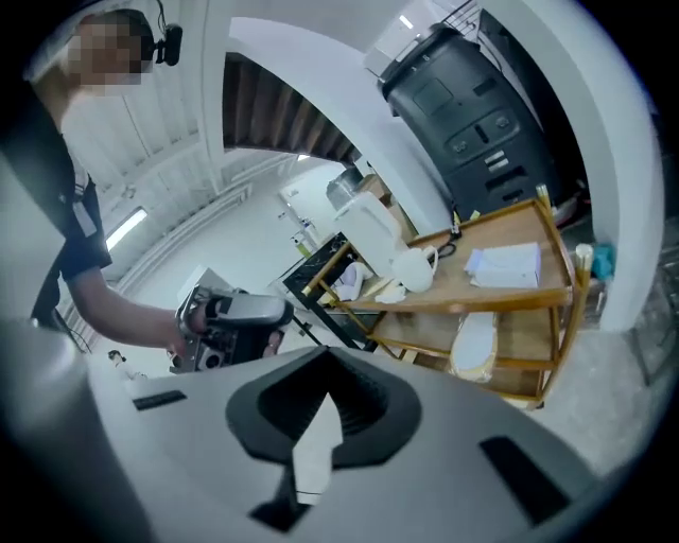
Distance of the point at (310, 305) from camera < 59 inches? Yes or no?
yes

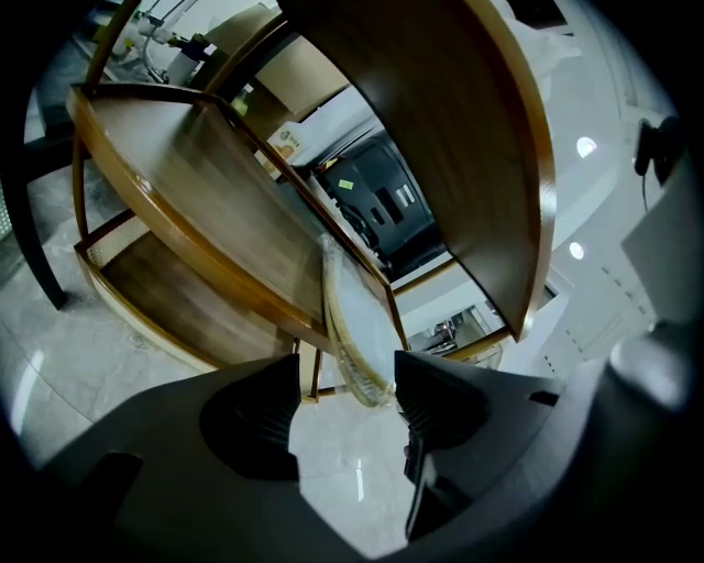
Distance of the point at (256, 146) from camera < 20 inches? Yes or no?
yes

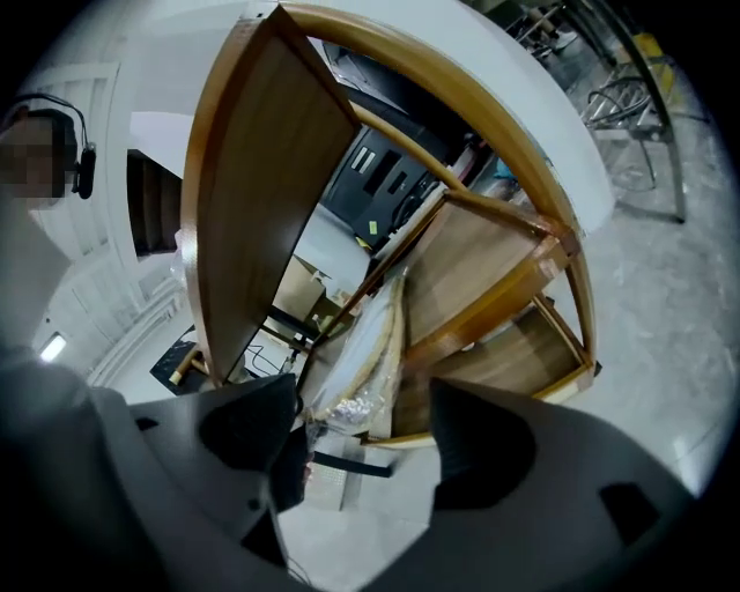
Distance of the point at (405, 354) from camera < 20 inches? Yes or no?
yes

